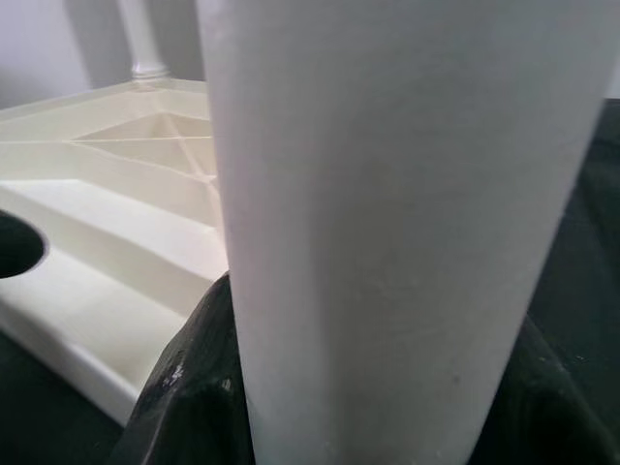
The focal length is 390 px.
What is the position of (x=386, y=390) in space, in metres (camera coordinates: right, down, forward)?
(0.010, 0.022, 0.053)

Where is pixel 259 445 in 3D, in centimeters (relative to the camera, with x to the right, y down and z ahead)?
(-0.8, 3.5, 6.3)

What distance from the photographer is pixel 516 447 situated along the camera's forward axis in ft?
0.188

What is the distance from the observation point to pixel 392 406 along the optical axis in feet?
0.175

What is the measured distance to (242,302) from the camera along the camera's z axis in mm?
59

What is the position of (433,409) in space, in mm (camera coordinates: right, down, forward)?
(17, 25, 54)

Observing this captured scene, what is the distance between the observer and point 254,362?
59 millimetres

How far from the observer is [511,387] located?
0.187ft

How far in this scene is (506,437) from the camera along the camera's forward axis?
0.058m

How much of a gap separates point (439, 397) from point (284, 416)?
0.074ft

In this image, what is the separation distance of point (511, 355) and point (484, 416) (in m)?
0.010

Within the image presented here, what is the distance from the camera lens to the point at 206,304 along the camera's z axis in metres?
0.066

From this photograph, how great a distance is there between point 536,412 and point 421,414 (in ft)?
0.055

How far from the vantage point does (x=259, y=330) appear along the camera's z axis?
0.057m

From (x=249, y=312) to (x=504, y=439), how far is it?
0.042 meters

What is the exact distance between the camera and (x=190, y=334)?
0.201 ft
